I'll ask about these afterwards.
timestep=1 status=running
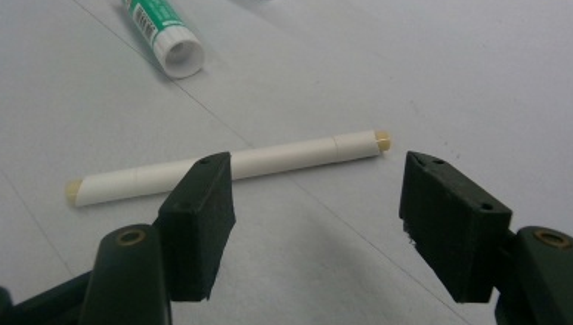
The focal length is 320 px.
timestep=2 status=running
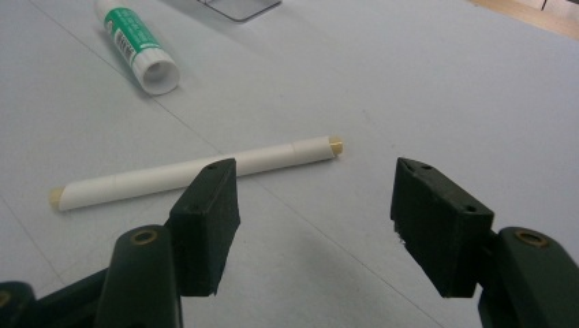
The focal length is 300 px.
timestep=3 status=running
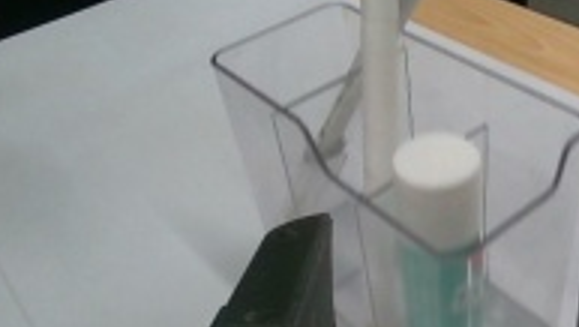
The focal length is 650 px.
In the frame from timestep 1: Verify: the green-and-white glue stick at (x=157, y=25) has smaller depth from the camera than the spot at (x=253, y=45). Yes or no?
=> yes
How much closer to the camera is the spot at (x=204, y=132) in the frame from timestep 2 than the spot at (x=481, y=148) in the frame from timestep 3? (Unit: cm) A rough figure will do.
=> 4 cm
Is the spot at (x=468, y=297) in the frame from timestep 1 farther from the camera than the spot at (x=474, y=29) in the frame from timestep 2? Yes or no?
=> no
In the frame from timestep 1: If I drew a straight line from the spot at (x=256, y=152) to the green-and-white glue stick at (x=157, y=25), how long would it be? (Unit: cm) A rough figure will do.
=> about 10 cm
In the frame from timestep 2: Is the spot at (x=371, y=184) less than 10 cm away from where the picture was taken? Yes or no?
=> no
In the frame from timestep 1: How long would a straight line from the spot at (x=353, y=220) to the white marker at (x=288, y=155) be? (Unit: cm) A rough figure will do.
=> about 4 cm
